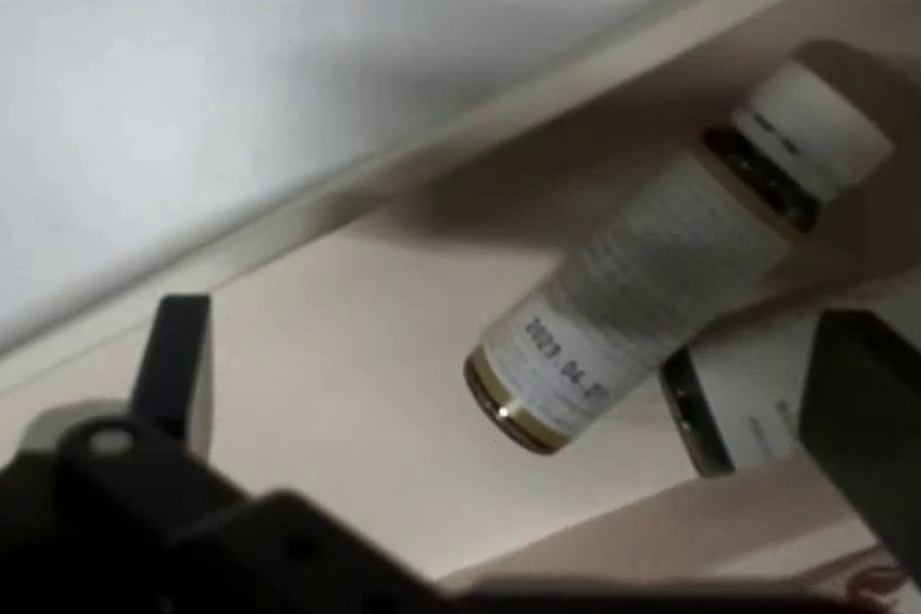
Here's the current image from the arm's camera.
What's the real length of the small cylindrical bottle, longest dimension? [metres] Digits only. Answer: 0.090
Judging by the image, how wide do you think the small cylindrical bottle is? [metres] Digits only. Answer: 0.026
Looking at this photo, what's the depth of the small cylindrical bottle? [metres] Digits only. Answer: 0.188
